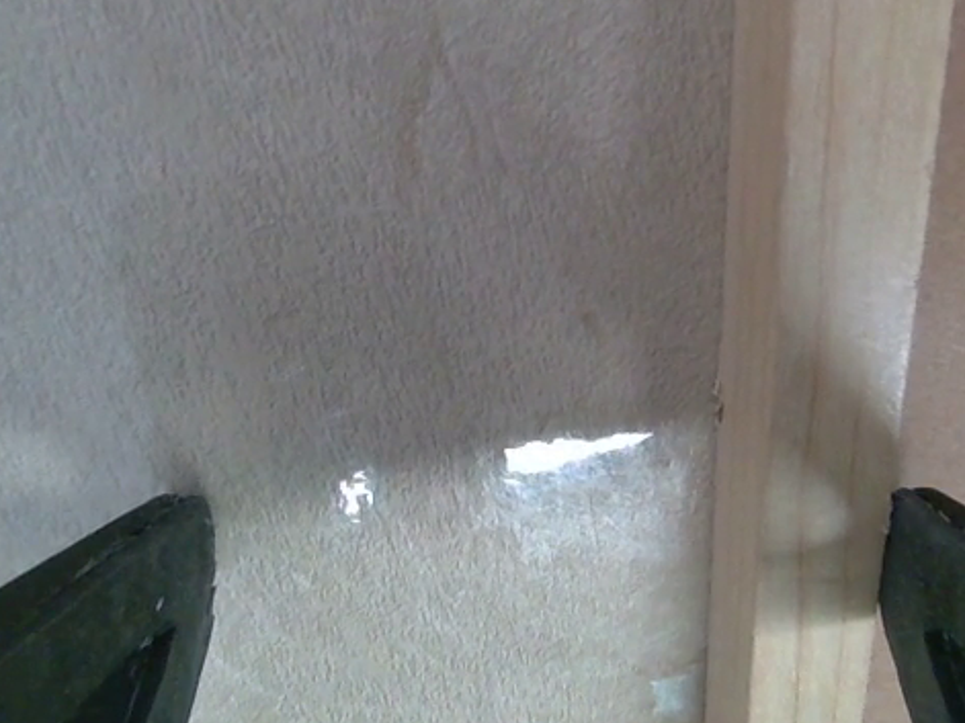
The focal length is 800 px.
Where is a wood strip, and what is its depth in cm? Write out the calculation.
Location: (828, 168)
Endpoints: (725, 244), (923, 253)
Apparent size = √((923 − 725)² + (253 − 244)²) = 198 px
Actual size ≈ 2.0 cm
Distance from the camera = focal length × actual size ÷ apparent size = 800 × 2.0 ÷ 198 = 8.1 cm
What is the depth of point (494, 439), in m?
0.097
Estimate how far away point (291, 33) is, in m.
0.080
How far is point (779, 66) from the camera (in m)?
0.075
